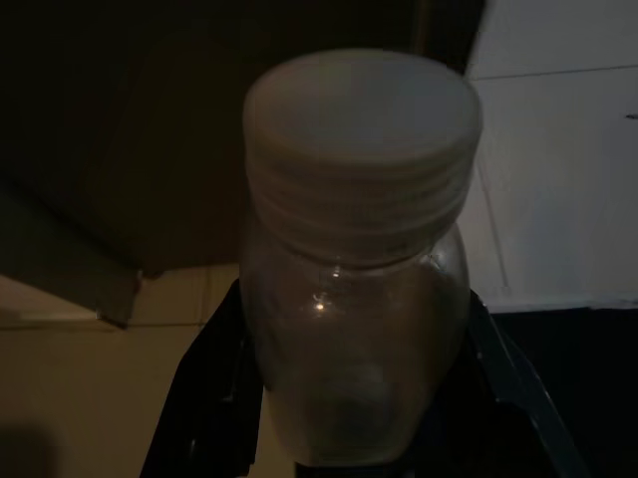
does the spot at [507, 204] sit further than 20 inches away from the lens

yes

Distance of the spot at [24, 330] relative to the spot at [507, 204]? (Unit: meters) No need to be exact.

around 1.01 meters

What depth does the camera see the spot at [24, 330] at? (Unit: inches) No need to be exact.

around 32 inches

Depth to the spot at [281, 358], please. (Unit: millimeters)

around 72 millimeters

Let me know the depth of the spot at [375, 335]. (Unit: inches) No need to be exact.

around 3 inches

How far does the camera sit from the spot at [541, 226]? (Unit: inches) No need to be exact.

around 31 inches

